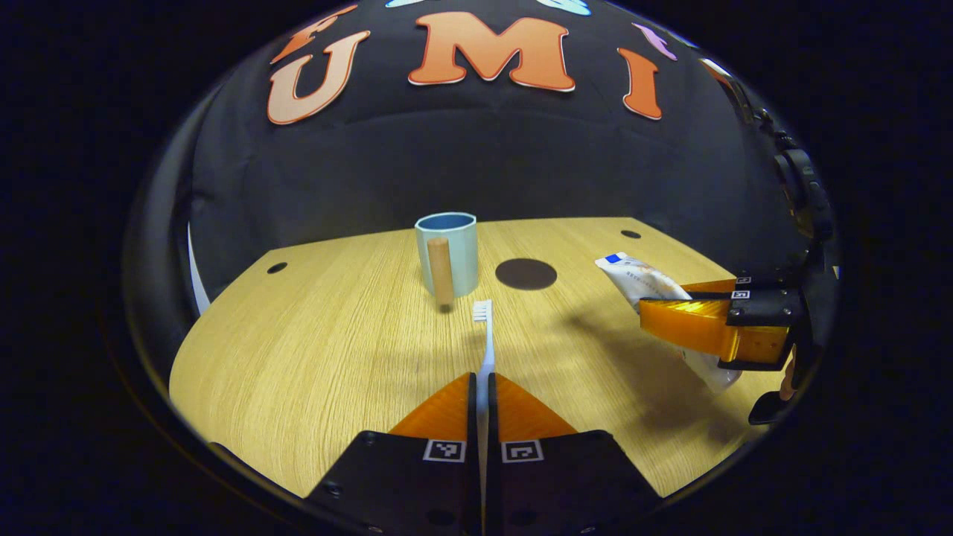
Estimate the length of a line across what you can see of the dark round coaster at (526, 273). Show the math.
Real size: about 10.5 cm
Opposite edges: (495, 274), (557, 274)
Apparent size = 557 - 495 = 62 px
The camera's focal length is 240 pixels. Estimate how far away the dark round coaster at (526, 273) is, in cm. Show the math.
Depth = focal length * real size / apparent size = 240 * 10.5 / 62 = 40.6 cm
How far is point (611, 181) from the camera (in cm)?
54.3
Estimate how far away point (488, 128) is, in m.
0.434
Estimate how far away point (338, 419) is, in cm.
16.8
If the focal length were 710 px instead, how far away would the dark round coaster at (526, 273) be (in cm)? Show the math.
Depth = focal length * real size / apparent size = 710 * 10.5 / 62 = 120.2 cm
